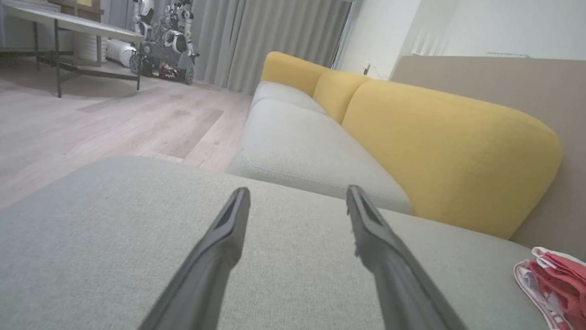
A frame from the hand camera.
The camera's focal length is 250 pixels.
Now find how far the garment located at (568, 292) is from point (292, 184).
53.3 cm

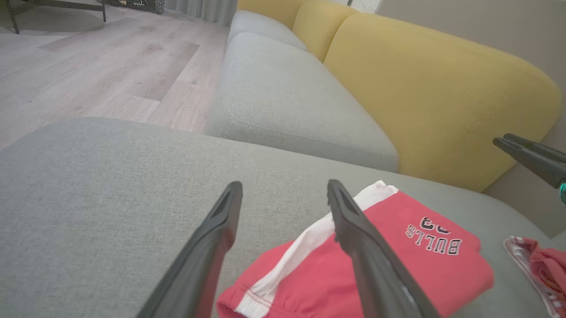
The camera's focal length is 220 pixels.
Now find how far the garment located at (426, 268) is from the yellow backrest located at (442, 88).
59.9 cm

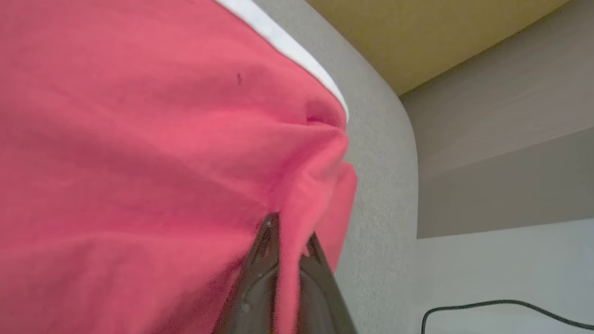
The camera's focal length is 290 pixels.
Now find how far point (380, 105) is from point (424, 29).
12.3 cm

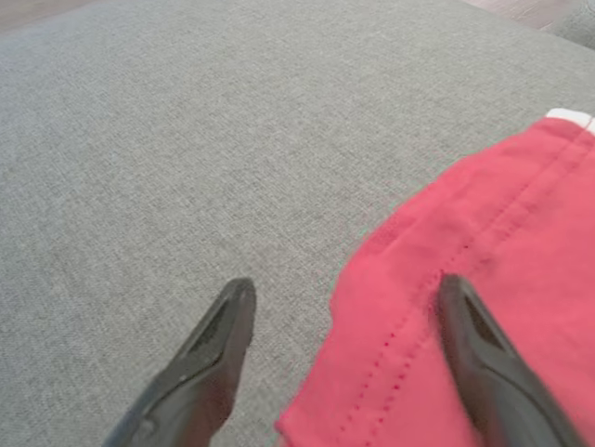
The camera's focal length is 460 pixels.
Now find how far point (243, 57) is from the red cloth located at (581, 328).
24.7 cm

